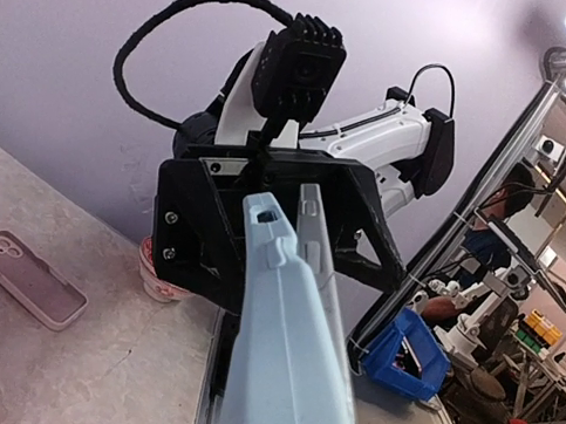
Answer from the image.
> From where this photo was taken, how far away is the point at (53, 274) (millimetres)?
It's about 448 mm away.
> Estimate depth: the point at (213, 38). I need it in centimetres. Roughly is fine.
Approximately 65 cm.
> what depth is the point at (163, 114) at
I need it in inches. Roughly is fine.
I'd estimate 27 in.
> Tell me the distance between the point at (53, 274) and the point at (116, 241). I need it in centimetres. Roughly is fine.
18 cm
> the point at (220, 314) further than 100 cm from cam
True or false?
false
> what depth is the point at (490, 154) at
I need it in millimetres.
I'd estimate 719 mm.
